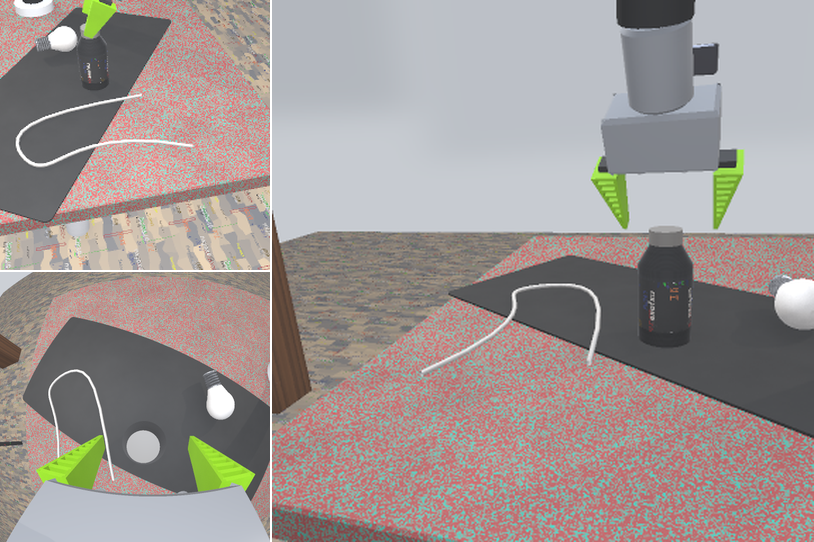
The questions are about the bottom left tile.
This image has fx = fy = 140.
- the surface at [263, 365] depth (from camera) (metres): 0.226
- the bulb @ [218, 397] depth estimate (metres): 0.184
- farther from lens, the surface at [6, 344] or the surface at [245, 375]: surface at [6, 344]
